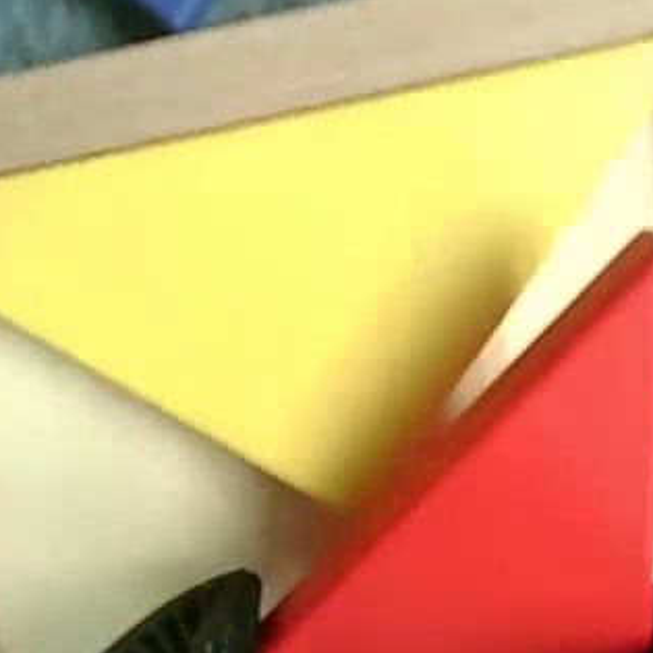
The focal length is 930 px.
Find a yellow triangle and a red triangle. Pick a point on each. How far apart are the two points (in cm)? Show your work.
Yellow triangle: pixel (295, 278), depth ≈ 11.2 cm
Red triangle: pixel (465, 643), depth ≈ 10.6 cm
Gap in the image plane ≈ 4.7 cm
Depth gap = 11.2 − 10.6 = 0.6 cm
Straight-line distance = √(gap in the image plane² + depth gap²) = √(4.7² + 0.6²) = 4.7 cm
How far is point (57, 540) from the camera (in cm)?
12.4
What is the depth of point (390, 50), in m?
0.104
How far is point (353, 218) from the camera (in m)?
0.112
